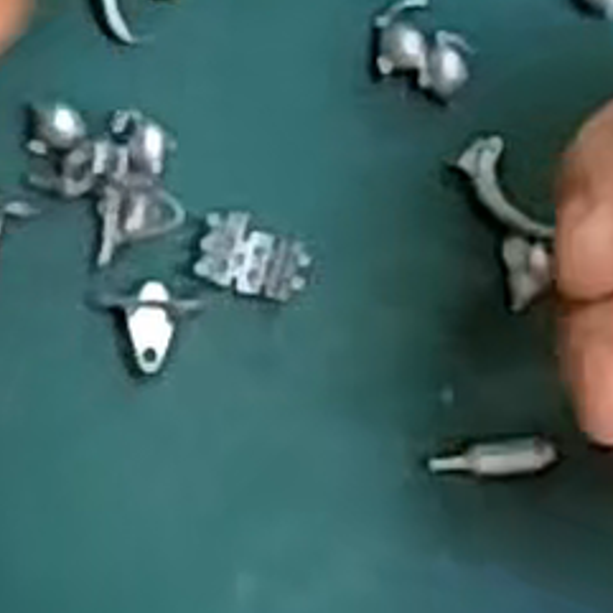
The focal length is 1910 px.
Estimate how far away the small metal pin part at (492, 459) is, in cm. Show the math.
Edge pixels: (425, 468), (559, 455)
Real size ~ 2.2 cm
Apparent size = sqrt((559 - 425)**2 + (468 - 455)**2) = 135 px
Distance = focal length * real size / apparent size = 1910 * 2.2 / 135 = 31.1 cm
